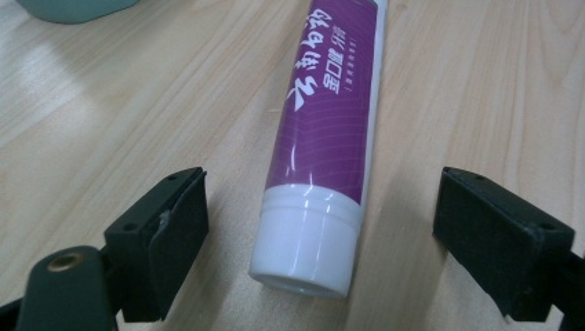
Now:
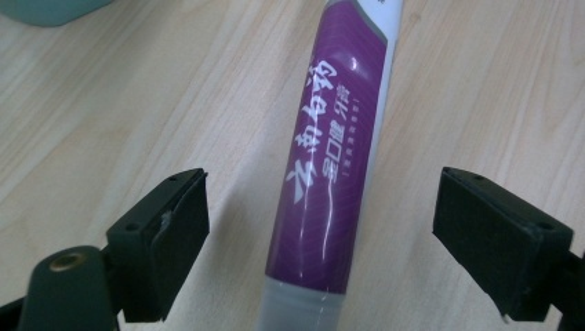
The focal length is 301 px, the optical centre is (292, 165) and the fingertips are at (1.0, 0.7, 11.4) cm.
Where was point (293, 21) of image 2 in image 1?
[290, 12]
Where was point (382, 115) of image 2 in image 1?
[381, 54]
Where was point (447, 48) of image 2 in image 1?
[436, 26]
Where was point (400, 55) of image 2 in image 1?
[393, 31]
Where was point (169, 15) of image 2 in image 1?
[180, 13]
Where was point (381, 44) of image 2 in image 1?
[372, 5]
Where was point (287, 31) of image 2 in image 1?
[286, 19]
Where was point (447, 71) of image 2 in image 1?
[440, 41]
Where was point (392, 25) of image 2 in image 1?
out of view
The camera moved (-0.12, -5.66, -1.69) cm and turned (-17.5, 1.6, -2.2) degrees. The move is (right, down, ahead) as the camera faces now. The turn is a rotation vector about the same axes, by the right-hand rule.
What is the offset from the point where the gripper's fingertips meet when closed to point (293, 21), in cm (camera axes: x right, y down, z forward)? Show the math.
Same point in image 1: (290, 12)
Lens distortion: small
With the camera's turn undone = (290, 12) rotated by (17.5, -1.6, 2.2) degrees = (289, -130)
Disparity in y = -130 - 21 = -151 px
Pixels from centre = -130 - 165 = -295 px
Depth = (focal length · move down - pixels from centre · move ahead) / disparity = (301 · (-5.66) - (-295) · (-1.69)) / (-151) = (-1703.66 - 498.55) / (-151) = -2202.21 / (-151) = 14.6 cm
Right of the camera = (x - centre x) · depth / focal length = (293 - 292) · 14.6 / 301 = 0.0 cm
Down from the camera = (y - centre y) · depth / focal length = (21 - 165) · 14.6 / 301 = -7.0 cm
From the fingertips = (right, down, depth) - fingertips = (0.0, -7.0, 14.6) - (1.0, 0.7, 11.4) = (-1.0, -7.7, 3.2) cm
Is that point where the fingertips would close? no
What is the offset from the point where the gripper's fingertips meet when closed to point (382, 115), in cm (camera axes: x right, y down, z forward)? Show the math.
Same point in image 1: (381, 54)
Lens distortion: small
With the camera's turn undone = (381, 54) rotated by (17.5, -1.6, 2.2) degrees = (394, -62)
Disparity in y = -62 - 115 = -177 px
Pixels from centre = -62 - 165 = -227 px
Depth = (focal length · move down - pixels from centre · move ahead) / disparity = (301 · (-5.66) - (-227) · (-1.69)) / (-177) = (-1703.66 - 383.63) / (-177) = -2087.29 / (-177) = 11.8 cm
Right of the camera = (x - centre x) · depth / focal length = (382 - 292) · 11.8 / 301 = 3.5 cm
Down from the camera = (y - centre y) · depth / focal length = (115 - 165) · 11.8 / 301 = -2.0 cm
From the fingertips = (right, down, depth) - fingertips = (3.5, -2.0, 11.8) - (1.0, 0.7, 11.4) = (2.5, -2.7, 0.4) cm
Is that point where the fingertips would close? no
